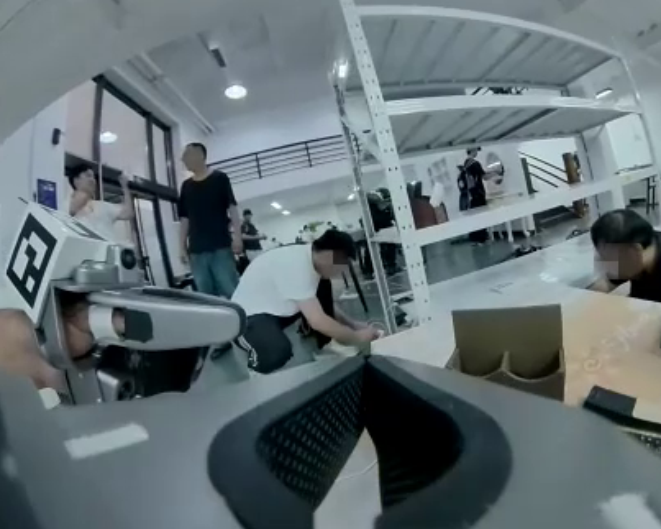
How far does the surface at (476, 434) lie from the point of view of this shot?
0.054 m
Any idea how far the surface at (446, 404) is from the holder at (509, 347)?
0.325 m
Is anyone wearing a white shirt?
Yes, the crouching person is.
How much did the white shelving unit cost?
Can't tell from the photo.
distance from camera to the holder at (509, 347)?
0.297 m
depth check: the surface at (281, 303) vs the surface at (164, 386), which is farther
The surface at (281, 303)
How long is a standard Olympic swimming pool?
An Olympic swimming pool is 50 metres long.
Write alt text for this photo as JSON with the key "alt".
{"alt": "Wide-angle gripper view of a bright indoor workspace with several people, a white metal shelving unit and a brown holder on a table"}
